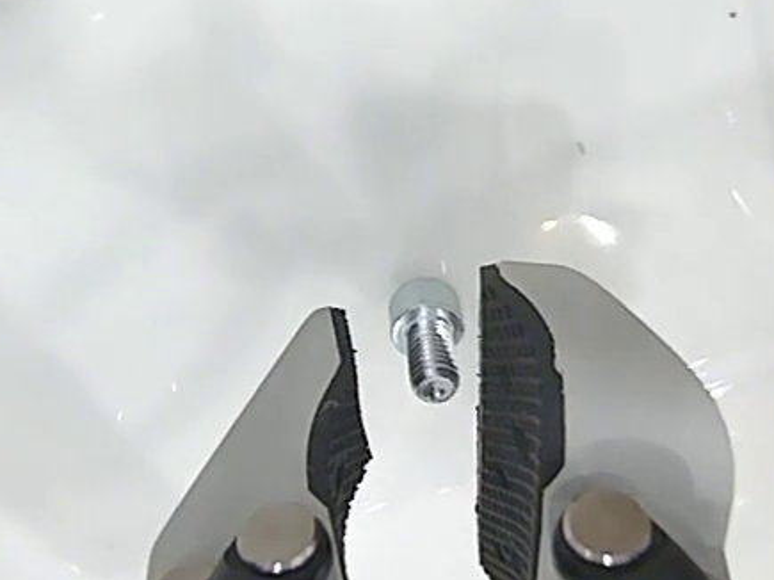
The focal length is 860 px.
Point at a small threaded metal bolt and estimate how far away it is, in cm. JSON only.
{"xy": [426, 314], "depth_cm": 14.3}
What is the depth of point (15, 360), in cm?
14.7
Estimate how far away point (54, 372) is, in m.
0.150
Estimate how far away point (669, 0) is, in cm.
12.0
